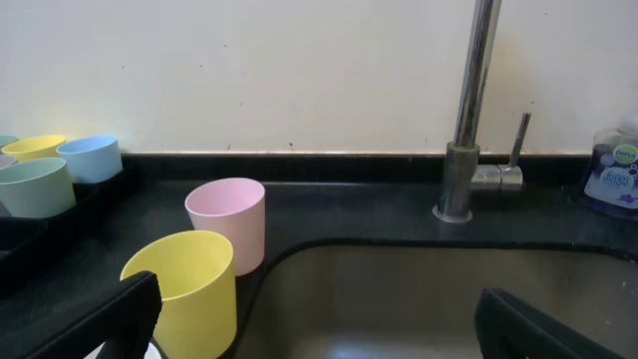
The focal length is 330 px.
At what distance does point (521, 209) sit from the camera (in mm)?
366

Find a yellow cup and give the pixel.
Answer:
[183,289]

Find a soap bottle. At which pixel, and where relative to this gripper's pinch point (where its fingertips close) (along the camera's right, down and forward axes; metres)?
(613,172), offset (0.316, -0.041, 0.249)

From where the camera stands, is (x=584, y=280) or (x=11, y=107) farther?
(x=11, y=107)

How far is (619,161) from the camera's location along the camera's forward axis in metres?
0.34

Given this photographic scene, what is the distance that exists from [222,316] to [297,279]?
10.6 centimetres

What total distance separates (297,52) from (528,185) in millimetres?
341

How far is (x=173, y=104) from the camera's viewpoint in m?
0.46

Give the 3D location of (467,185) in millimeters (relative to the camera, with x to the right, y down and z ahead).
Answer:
(158, 3, 348)

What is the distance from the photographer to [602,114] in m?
0.41

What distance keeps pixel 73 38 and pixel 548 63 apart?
61.0cm

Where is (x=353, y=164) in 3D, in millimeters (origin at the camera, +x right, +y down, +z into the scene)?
(46, -26, 440)

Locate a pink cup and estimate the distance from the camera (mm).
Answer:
[226,221], 267 mm

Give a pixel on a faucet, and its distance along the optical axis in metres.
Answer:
[468,119], 0.336 metres

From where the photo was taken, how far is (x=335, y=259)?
0.33 metres

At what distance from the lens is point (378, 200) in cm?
39.7

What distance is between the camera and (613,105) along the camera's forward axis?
0.40m

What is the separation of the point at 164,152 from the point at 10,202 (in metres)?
0.18

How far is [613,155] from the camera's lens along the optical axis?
0.34 meters

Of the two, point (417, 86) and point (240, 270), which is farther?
point (417, 86)
